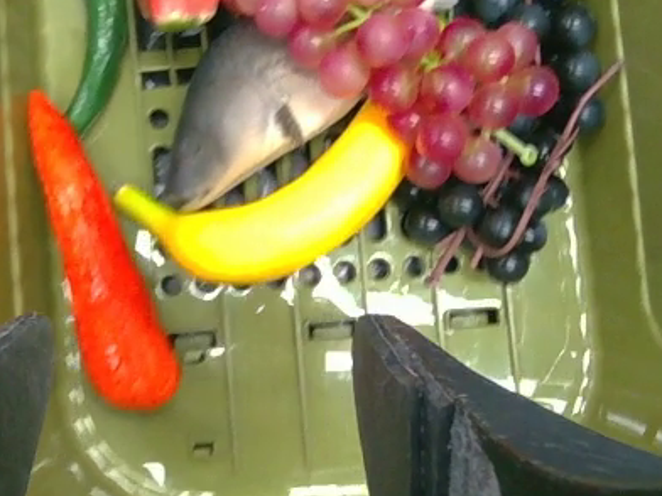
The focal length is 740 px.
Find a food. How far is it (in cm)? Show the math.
Position in the image: (127, 356)
Opposite edges: (27, 112), (149, 409)
Apparent size = sqrt((149 - 27)**2 + (409 - 112)**2) = 321 px
Actual size ~ 13.5 cm
Distance = focal length * actual size / apparent size = 740 * 13.5 / 321 = 31.1 cm
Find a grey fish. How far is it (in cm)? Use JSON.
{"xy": [257, 108], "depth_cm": 29.3}
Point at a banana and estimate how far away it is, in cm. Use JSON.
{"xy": [242, 243], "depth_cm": 29.7}
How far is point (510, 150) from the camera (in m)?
0.299
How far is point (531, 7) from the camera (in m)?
0.303
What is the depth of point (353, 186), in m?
0.297
